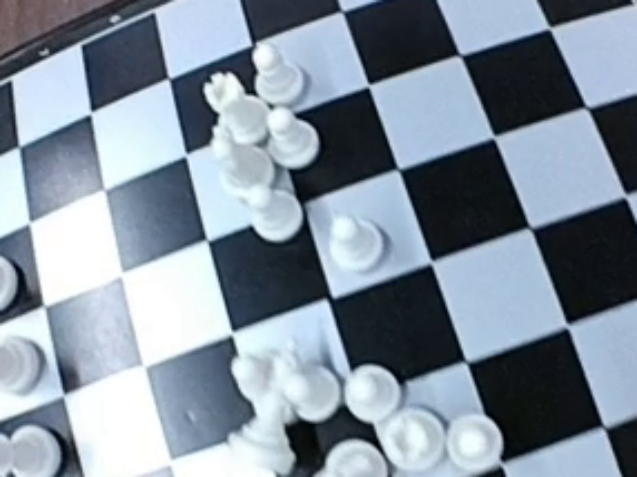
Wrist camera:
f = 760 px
please estimate depth for the board at 598,264
A rough figure will do. Answer: 21 centimetres or so.
Which is the more distant of point 12,181 and point 399,224? Answer: My answer is point 12,181.
is point 304,353 further away than 10 centimetres from cam
(Y/N) Answer: Y
State how much farther from the camera point 34,79 is than point 230,179. A rough figure will do. Answer: Just about 4 centimetres.
Which is closer: point 128,232, point 395,400? Answer: Point 395,400 is closer.
How long would a straight line from point 34,79 to the board at 598,264 be? A rough figure will do. Answer: Just about 21 centimetres.
